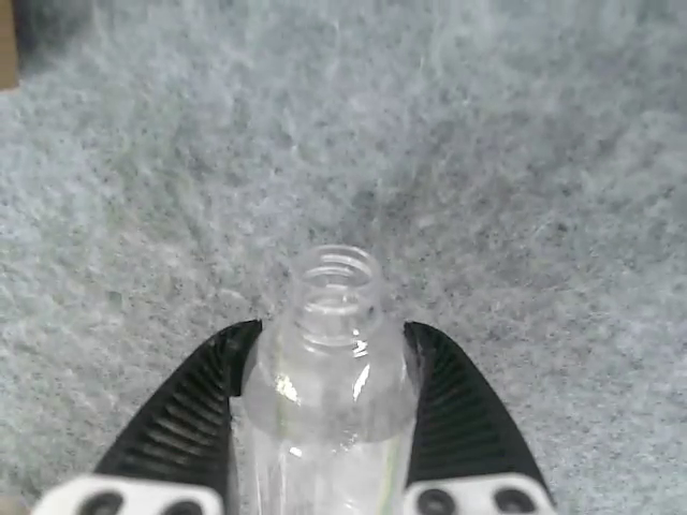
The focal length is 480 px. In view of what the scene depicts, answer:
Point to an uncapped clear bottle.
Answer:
(327, 366)

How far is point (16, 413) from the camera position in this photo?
0.613ft

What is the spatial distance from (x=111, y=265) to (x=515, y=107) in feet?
0.415

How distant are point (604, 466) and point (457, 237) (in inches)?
4.18

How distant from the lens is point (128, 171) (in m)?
0.137

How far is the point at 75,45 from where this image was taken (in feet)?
0.403

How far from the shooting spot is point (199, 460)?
0.085 m

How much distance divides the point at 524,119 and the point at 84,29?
11.2 centimetres

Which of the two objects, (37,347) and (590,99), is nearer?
(590,99)

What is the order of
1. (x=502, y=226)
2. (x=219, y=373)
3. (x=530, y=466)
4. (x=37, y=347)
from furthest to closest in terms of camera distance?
(x=37, y=347), (x=502, y=226), (x=219, y=373), (x=530, y=466)

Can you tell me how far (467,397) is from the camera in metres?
0.100

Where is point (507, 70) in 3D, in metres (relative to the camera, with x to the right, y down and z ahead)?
(0.037, -0.045, 0.116)

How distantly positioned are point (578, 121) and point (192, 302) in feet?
0.402

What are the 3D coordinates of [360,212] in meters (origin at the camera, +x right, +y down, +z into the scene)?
(0.002, -0.013, 0.137)

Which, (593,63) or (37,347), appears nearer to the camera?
(593,63)

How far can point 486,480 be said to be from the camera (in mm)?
80

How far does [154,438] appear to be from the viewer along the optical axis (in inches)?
3.45

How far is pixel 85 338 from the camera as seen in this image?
0.167m
